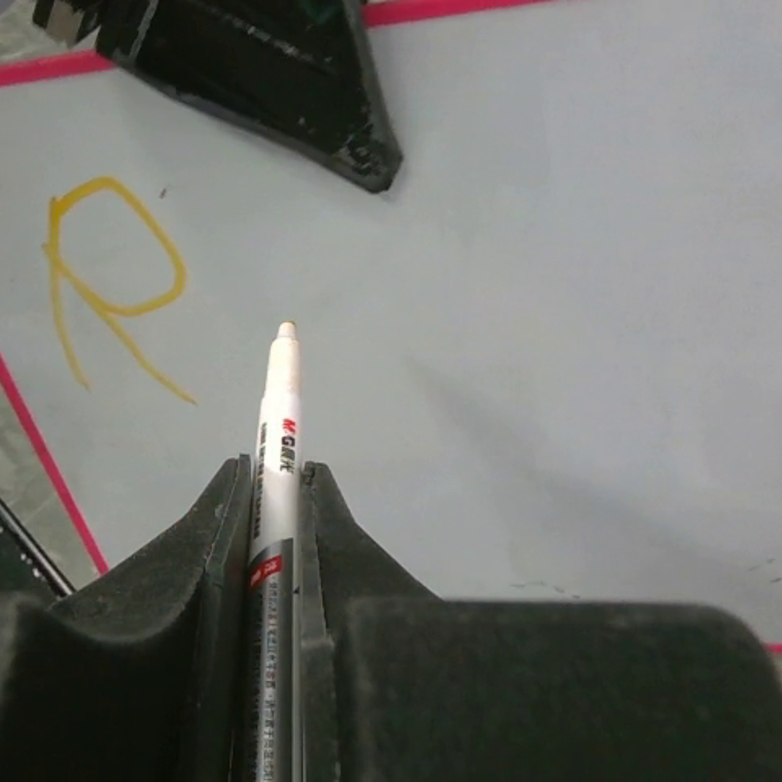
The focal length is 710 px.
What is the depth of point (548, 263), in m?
0.222
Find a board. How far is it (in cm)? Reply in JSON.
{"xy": [641, 313], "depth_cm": 22.9}
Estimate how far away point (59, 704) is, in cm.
3.6
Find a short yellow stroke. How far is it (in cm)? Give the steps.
Location: (108, 310)
Edges: (49, 296), (184, 287)
Size in the image = √((184 - 49)² + (296 - 287)²) = 135 px
Physical size ≈ 4.9 cm
Distance = focal length · physical size / size in the image = 710 · 4.9 / 135 = 25.8 cm
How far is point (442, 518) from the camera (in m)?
0.296
